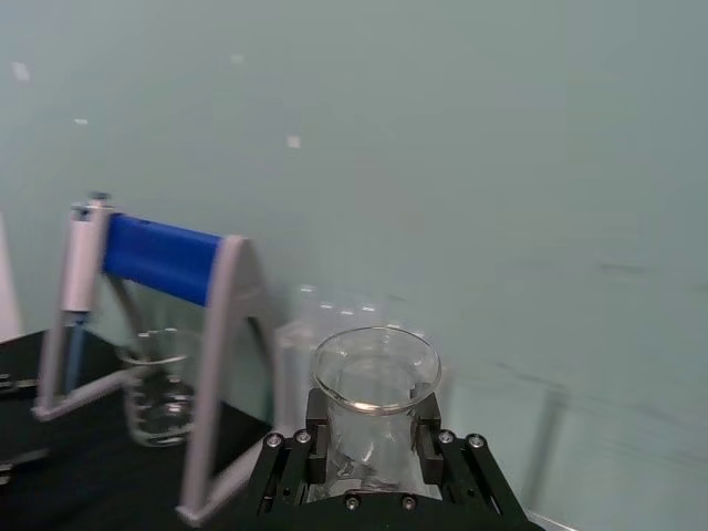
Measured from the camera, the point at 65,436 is 52.4 centimeters away.
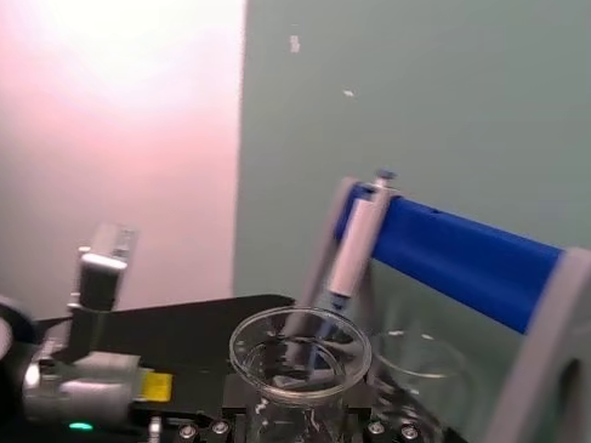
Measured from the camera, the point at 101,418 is 33.7 centimeters away.
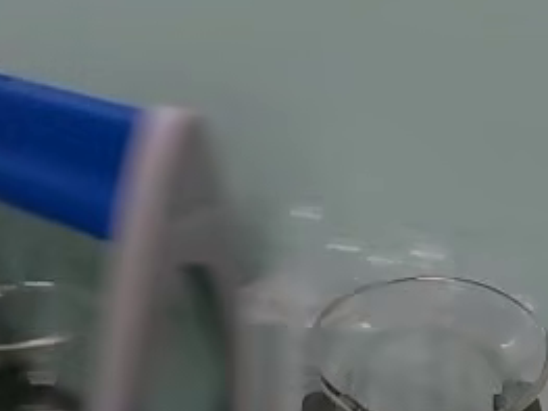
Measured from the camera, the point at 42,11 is 59.3 centimeters away.
